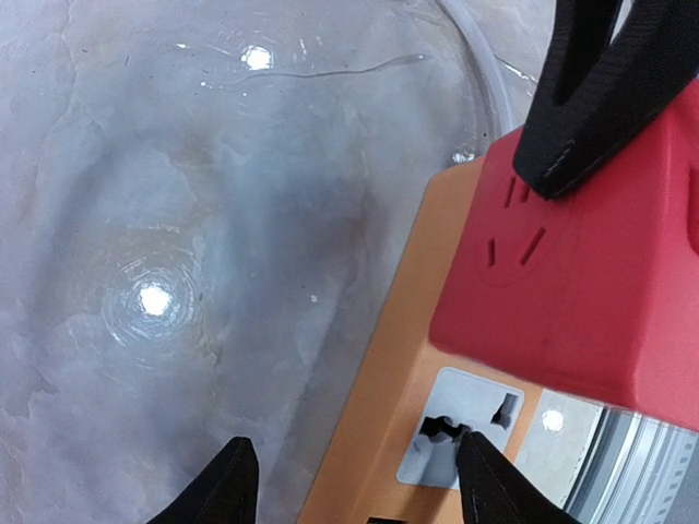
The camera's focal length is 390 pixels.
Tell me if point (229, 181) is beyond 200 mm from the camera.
nope

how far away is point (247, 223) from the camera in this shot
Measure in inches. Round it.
4 in

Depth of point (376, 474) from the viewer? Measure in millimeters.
88 mm

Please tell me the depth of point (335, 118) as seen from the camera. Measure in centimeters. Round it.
12 cm

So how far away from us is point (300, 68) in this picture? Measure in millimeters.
117 mm

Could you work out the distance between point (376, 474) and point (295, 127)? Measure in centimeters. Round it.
10 cm

